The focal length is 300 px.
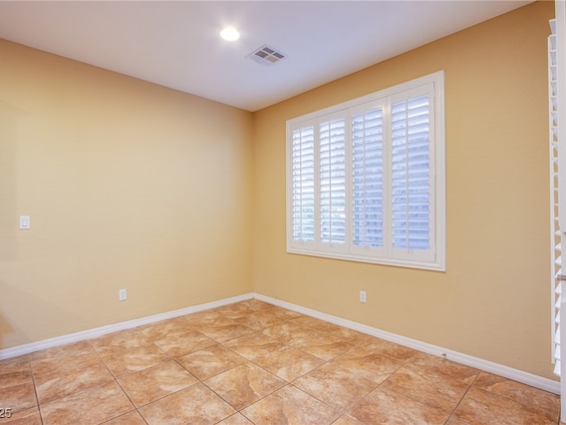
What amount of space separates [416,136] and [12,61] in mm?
3670

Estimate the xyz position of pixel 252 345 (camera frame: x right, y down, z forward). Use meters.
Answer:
(-0.29, 1.27, 2.89)

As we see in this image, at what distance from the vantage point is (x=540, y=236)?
2236 mm

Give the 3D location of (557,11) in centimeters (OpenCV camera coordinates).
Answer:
(107, -78, 122)

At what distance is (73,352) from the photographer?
2.68 m

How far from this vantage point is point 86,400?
1996 mm

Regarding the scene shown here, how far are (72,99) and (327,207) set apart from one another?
289 cm

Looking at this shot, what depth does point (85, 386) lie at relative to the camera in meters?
2.16

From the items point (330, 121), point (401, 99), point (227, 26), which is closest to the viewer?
point (227, 26)

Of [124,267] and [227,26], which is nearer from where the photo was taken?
[227,26]

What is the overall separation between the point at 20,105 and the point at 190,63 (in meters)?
1.57

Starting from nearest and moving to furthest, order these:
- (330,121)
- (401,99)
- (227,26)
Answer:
(227,26), (401,99), (330,121)

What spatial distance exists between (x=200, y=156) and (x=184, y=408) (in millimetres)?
2873

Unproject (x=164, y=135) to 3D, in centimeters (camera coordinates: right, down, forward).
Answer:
(-142, -93, 359)

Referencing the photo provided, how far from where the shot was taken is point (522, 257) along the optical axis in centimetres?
230

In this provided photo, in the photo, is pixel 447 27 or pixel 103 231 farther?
pixel 103 231

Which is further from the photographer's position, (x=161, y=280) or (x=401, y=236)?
(x=161, y=280)

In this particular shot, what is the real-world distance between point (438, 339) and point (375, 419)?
117cm

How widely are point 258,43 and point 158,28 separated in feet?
2.75

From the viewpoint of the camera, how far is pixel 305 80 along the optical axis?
3480 millimetres

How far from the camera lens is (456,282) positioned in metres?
2.61

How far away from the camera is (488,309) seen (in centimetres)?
244

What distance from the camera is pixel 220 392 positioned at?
2115mm
